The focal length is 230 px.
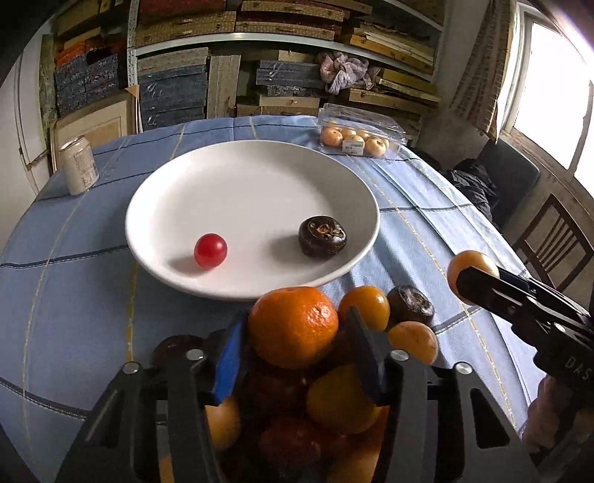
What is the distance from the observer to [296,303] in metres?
0.10

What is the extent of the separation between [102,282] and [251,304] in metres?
0.15

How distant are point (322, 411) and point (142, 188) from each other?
25.3cm

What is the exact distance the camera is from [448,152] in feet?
3.96

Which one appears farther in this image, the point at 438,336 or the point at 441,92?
the point at 441,92

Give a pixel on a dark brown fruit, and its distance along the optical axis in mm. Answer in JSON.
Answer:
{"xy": [322, 237], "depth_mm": 184}

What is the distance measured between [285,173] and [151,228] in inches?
7.21

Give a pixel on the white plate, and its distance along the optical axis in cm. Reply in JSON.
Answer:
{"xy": [253, 178], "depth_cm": 27.7}

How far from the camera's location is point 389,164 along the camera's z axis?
39.6 cm

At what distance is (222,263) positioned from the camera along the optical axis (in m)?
0.18

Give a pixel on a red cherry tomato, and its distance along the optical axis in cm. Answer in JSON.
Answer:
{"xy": [211, 250], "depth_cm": 16.1}

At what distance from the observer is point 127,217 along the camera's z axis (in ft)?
0.54

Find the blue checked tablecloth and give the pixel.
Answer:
(74, 260)

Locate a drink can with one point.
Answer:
(79, 170)

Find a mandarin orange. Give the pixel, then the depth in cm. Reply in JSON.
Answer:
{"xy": [293, 325], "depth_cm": 9.6}

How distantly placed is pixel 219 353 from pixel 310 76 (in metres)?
1.37

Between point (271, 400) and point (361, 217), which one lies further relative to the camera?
point (361, 217)

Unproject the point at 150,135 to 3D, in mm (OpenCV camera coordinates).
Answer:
(-338, -268, 390)

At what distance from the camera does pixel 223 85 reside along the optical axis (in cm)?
93.8

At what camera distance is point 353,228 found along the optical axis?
21.7cm

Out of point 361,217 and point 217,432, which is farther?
point 361,217

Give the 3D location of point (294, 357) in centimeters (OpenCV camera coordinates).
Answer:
(-0.2, 4.7, 9.5)

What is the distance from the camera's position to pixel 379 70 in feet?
3.17
